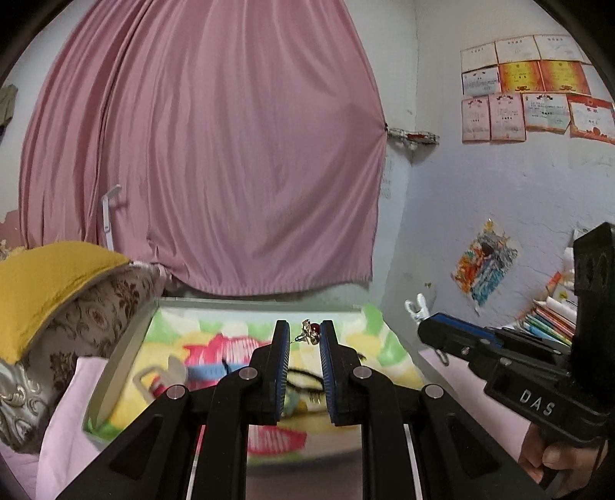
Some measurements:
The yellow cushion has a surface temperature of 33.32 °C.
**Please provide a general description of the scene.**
The photo shows an indoor space in which a shallow tray with a colourful, patterned base holds several small items in front of a large draped curtain. Cushions lie to the left, while certificates are displayed on the wall to the right above some books. Black gripper jaws extend into the foreground, and a hand is visible near a black device at the right edge.

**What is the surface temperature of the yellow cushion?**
The surface temperature of the yellow cushion is 33.32 °C.

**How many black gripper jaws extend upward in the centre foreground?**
There are two black gripper jaws in the centre foreground.

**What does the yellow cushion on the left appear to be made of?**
The yellow cushion appears to be made of fabric.

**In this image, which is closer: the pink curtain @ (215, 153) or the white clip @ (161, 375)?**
white clip

